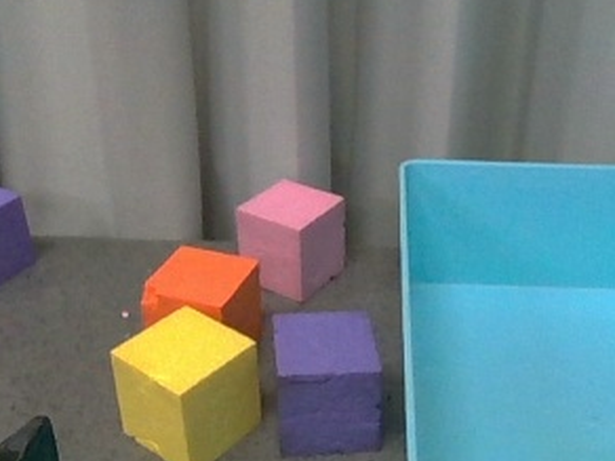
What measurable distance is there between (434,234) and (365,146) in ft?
0.40

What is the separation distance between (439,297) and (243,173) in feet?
0.66

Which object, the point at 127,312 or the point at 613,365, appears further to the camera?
the point at 127,312

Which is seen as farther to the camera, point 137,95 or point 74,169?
point 74,169

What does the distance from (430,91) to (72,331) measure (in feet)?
1.07

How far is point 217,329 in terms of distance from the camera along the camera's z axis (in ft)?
1.59

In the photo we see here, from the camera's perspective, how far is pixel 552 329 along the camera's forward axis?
0.59 metres

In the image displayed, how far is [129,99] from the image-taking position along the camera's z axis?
65.5cm

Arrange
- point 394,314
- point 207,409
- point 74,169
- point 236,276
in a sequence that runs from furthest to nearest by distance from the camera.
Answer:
1. point 74,169
2. point 394,314
3. point 236,276
4. point 207,409

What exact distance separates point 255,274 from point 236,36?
0.20 meters

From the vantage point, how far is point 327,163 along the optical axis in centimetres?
68.6

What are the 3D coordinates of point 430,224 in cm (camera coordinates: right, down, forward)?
(9.1, -0.4, 62.1)

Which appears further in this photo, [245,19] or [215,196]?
[215,196]

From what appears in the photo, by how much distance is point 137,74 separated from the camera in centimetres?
64.6

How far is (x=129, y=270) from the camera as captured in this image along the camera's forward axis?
668 mm

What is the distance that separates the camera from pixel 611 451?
0.48m

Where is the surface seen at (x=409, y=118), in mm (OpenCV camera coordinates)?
(83, -90, 684)

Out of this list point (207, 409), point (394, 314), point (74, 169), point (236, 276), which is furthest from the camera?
point (74, 169)

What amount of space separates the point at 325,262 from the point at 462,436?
197 mm

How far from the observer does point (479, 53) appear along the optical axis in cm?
64.6

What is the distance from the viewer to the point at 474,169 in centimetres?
59.7

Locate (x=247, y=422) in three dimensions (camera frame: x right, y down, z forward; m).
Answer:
(-0.035, 0.113, 0.493)

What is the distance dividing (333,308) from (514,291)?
0.14m
